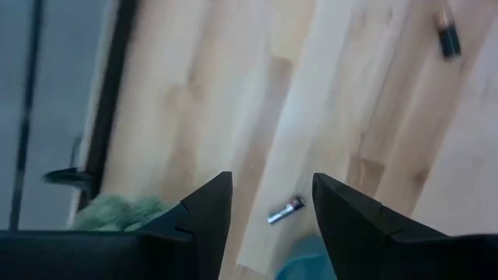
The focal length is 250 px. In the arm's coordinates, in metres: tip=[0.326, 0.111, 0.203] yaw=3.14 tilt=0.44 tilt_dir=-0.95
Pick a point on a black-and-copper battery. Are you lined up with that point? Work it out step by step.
Black-and-copper battery: pixel (294, 204)
Where the gripper would land: (305, 159)
Gap right in the image ≈ -0.013 m
Gap up in the image ≈ -0.056 m
Image right, in the arm's axes = (cos(yaw), sin(yaw)) = (cos(3.14), sin(3.14)) = (-1.000, 0.002)
Image up, in the arm's axes = (-sin(yaw), cos(yaw)) = (-0.002, -1.000)
Move = gap right × image right + gap up × image up = -0.013 × (-1.000, 0.002) + (-0.056) × (-0.002, -1.000) = (0.013, 0.056) m
New position = tip + move = (0.326, 0.111) + (0.013, 0.056) = (0.339, 0.167) m
Distance to move = √(0.013² + 0.056²) = 0.057 m
Lined up (within 0.02 m)? 0.057 ≥ 0.02, so no
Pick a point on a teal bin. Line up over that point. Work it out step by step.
Teal bin: pixel (308, 265)
Where the gripper would land: (305, 159)
Gap right in the image ≈ 0.003 m
Gap up in the image ≈ -0.131 m
Image right, in the arm's axes = (cos(yaw), sin(yaw)) = (cos(3.14), sin(3.14)) = (-1.000, 0.002)
Image up, in the arm's axes = (-sin(yaw), cos(yaw)) = (-0.002, -1.000)
Move = gap right × image right + gap up × image up = 0.003 × (-1.000, 0.002) + (-0.131) × (-0.002, -1.000) = (-0.003, 0.131) m
New position = tip + move = (0.326, 0.111) + (-0.003, 0.131) = (0.323, 0.242) m
Distance to move = √((-0.003)² + 0.131²) = 0.131 m
Lined up before the move (within 0.02 m)? 0.131 ≥ 0.02, so no
